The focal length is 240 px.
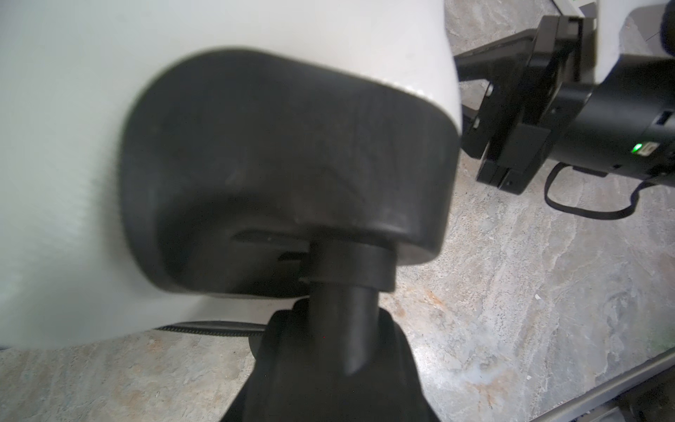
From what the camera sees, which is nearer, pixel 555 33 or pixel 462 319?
pixel 555 33

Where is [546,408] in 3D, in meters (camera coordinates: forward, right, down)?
(0.254, 0.238, 0.186)

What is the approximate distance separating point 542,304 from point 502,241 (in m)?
0.080

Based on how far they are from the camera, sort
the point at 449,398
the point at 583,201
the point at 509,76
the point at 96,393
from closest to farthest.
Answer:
the point at 509,76, the point at 96,393, the point at 449,398, the point at 583,201

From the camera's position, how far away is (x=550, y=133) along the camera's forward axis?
0.426ft

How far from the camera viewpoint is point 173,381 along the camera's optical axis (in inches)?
8.38

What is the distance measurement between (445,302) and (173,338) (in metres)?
0.279

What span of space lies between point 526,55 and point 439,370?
0.260 m

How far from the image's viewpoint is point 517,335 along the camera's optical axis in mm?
267

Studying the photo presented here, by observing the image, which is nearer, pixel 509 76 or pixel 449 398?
pixel 509 76

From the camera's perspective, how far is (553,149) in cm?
14.4

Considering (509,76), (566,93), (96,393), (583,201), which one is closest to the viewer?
(566,93)

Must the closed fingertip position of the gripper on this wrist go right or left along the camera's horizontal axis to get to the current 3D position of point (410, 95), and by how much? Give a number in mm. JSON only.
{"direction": "right", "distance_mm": 18}

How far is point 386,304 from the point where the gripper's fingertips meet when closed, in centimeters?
17.5

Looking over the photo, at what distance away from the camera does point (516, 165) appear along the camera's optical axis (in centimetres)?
14.8

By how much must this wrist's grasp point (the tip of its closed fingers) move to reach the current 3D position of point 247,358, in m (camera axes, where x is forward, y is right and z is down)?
(0.130, -0.074, 0.068)

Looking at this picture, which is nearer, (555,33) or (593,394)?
(555,33)

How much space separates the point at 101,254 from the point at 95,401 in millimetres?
256

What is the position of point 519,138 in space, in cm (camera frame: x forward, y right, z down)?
(13.8, 11.3, -4.7)

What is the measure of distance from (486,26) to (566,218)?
0.289m

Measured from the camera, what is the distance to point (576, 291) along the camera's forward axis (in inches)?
11.36

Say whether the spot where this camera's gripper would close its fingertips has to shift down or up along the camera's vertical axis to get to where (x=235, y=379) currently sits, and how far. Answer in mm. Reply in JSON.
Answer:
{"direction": "down", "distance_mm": 84}

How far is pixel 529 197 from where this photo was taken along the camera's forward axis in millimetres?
308

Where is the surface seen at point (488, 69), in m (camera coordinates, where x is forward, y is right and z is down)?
(0.154, 0.106, -0.094)

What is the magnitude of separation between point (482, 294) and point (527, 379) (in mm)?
94

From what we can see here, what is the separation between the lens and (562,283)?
28.8cm

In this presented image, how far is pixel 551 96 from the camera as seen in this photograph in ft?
0.412
